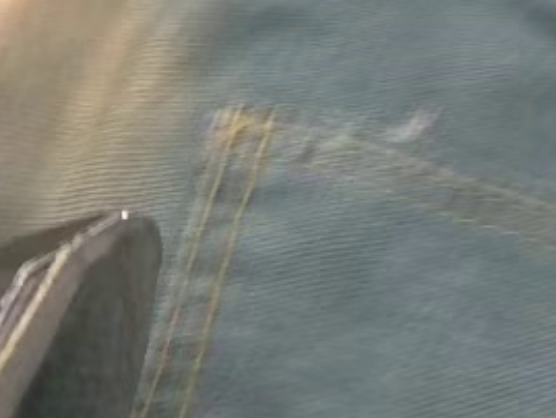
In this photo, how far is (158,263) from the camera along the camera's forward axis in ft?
0.36

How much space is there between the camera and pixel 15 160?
0.512 ft

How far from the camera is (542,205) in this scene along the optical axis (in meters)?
0.17

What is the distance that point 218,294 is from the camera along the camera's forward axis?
15.2 centimetres

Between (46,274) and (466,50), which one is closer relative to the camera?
(46,274)

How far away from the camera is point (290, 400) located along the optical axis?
0.489ft

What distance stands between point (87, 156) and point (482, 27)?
0.09 meters

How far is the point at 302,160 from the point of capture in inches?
6.33

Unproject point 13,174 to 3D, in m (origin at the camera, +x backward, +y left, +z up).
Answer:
(-0.155, 0.048, 0.006)

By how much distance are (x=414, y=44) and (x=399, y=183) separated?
33mm

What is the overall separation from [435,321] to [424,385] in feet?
0.04

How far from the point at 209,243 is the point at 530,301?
6.5 cm

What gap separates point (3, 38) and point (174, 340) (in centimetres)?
6.9

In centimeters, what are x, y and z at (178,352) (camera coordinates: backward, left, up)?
(-14.8, 1.7, -2.5)

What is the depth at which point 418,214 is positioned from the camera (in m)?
0.16

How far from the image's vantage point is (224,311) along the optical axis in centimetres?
15.1

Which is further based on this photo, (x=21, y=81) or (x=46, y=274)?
(x=21, y=81)

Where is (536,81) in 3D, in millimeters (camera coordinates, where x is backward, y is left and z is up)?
(-171, -56, 28)

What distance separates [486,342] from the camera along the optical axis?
15.7 cm

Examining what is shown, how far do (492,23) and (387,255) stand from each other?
5.9 centimetres
